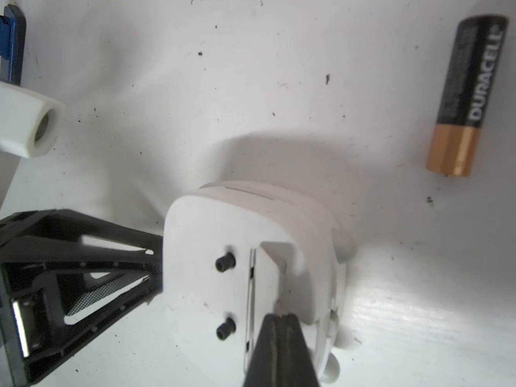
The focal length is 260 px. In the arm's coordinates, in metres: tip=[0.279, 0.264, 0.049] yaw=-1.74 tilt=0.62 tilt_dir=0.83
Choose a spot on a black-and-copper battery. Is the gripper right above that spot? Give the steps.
Black-and-copper battery: pixel (483, 31)
Spot straight below the gripper: (322, 274)
Offset right in the image ≈ 0.055 m
Offset up in the image ≈ 0.095 m
Image right, in the arm's axes = (cos(yaw), sin(yaw)) = (cos(-1.74), sin(-1.74)) = (-0.168, -0.986)
Image up, in the arm's axes = (-sin(yaw), cos(yaw)) = (0.986, -0.168)
Move = offset right · image right + offset up · image up = 0.055 · (-0.168, -0.986) + 0.095 · (0.986, -0.168) = (0.084, -0.070) m
Goal = tip + move = (0.279, 0.264) + (0.084, -0.070) = (0.363, 0.194) m
Distance to move = √(0.084² + (-0.070)²) = 0.109 m
Lined up (within 0.02 m)? 0.109 ≥ 0.02, so no
